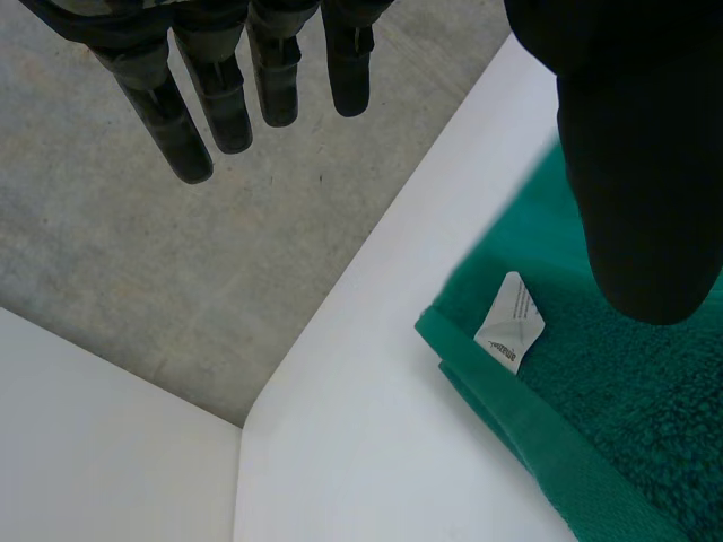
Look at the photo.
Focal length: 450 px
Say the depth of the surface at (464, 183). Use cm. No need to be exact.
Estimated at 45 cm.

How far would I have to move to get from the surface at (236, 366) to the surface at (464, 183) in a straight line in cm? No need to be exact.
40 cm or so.

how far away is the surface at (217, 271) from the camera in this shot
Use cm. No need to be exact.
Close to 60 cm.

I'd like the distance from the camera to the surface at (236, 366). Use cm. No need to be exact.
About 63 cm from the camera.

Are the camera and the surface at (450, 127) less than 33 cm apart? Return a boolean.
False

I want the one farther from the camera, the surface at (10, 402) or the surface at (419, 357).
The surface at (10, 402) is more distant.

